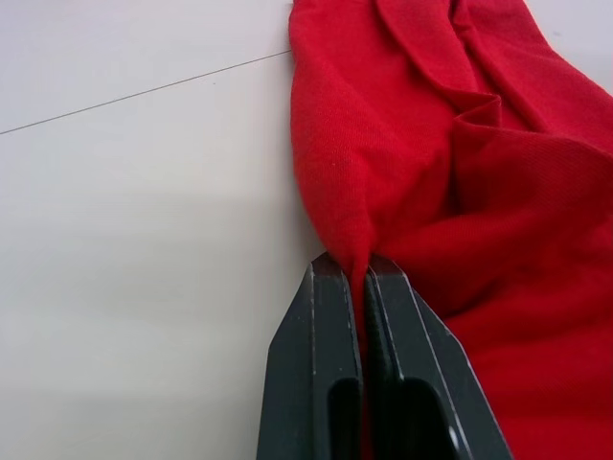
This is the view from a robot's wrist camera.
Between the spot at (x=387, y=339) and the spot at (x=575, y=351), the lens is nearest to the spot at (x=387, y=339).
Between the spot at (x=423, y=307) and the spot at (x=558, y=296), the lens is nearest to the spot at (x=423, y=307).
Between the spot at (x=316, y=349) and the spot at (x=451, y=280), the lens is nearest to the spot at (x=316, y=349).
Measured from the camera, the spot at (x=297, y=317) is 6.7 cm away.
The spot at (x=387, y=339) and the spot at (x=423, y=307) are 1.0 cm apart.
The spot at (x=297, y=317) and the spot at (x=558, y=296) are 6.9 cm apart.
